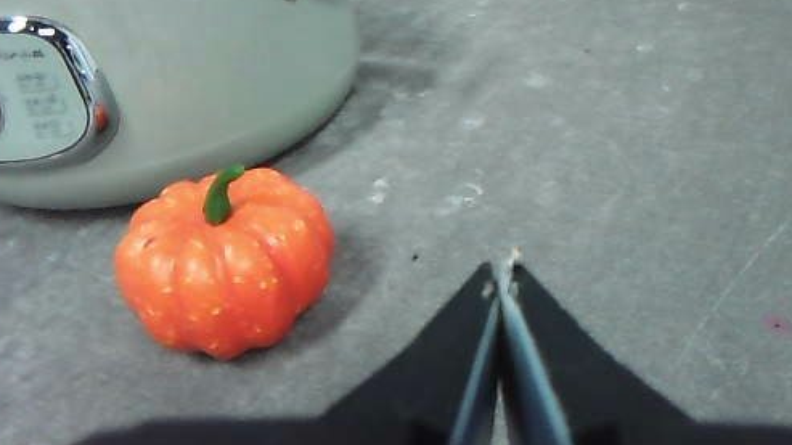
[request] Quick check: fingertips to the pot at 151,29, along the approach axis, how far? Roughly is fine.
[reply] 8 inches
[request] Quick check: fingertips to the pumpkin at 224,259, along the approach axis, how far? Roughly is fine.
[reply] 5 inches
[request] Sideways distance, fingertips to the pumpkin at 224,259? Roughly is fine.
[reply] Left 4 inches
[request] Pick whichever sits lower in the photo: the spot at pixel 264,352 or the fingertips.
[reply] The spot at pixel 264,352
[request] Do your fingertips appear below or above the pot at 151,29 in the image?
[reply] Below
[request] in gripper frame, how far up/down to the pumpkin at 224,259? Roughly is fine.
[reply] Down 3 inches
